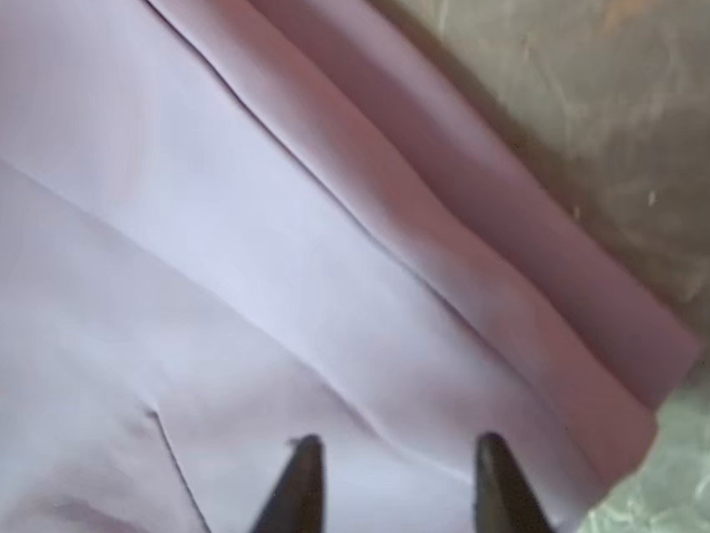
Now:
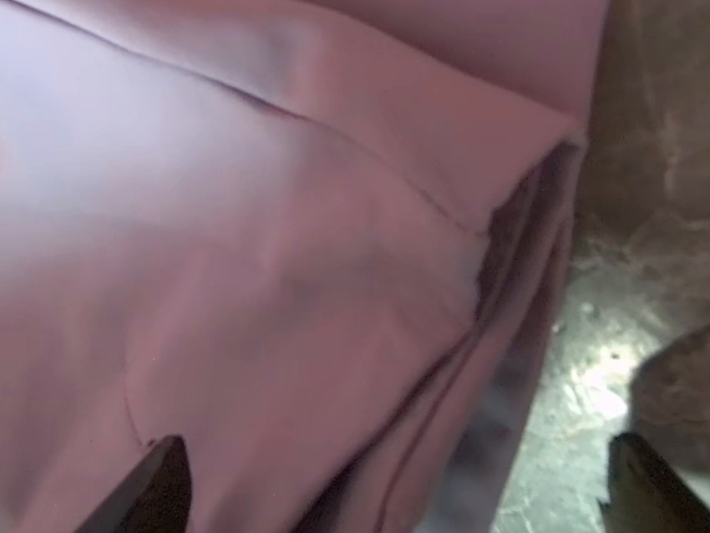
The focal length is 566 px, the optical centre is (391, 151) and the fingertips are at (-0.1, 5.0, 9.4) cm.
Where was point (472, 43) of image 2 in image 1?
[607, 336]
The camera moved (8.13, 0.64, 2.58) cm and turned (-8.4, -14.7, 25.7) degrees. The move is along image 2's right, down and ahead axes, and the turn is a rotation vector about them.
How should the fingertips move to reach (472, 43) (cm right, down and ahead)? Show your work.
Match in image 1: (607, 336)
Lens distortion: small
Corrected for the turn = (607, 336) rotated by (8.4, 14.7, -25.7) degrees = (835, 112)
Parallax in x = 835 - 472 = 363 px
Pixels from centre = 835 - 391 = 444 px
Depth = (focal length * move right - pixels from centre * move ahead) / parallax = (566 * 8.13 - 444 * 2.58) / 363 = (4601.58 - 1145.52) / 363 = 3456.06 / 363 = 9.5 cm
Right of the camera = (x - centre x) * depth / focal length = (472 - 391) * 9.5 / 566 = 1.4 cm
Down from the camera = (y - centre y) * depth / focal length = (43 - 151) * 9.5 / 566 = -1.8 cm
From the fingertips = (right, down, depth) - fingertips = (1.4, -1.8, 9.5) - (-0.1, 5.0, 9.4) = (1.5, -6.8, 0.1) cm
Between the fingers? no
